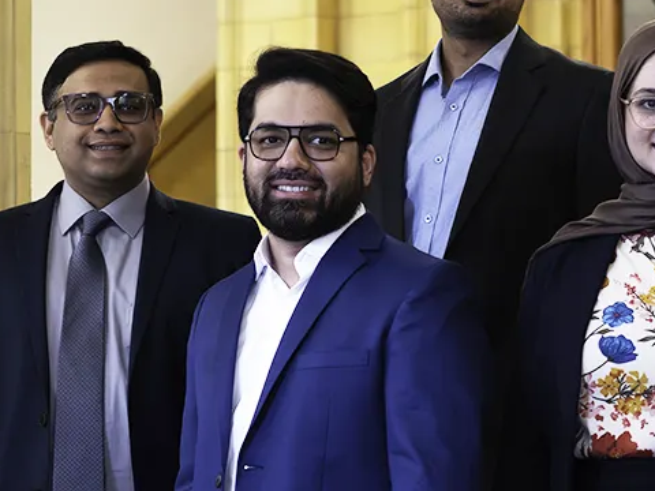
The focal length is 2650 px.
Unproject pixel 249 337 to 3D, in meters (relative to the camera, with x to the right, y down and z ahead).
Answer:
(-0.11, 0.13, 3.72)

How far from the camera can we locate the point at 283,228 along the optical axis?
12.1ft

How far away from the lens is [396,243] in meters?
3.68

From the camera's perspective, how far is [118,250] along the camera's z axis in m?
4.38

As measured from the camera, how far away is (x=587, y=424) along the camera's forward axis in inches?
141

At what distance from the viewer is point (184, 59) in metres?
16.2

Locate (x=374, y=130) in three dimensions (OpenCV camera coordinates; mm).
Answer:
(69, -172, 3990)

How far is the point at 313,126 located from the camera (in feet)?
12.1

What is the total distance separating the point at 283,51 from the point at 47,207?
826 mm

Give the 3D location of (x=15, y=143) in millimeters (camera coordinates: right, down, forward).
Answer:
(-796, -261, 6755)

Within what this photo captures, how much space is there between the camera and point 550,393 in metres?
3.59

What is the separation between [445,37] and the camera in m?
4.23

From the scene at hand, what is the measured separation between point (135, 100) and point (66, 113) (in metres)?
0.11

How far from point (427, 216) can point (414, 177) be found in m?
0.07

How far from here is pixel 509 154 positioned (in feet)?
13.4
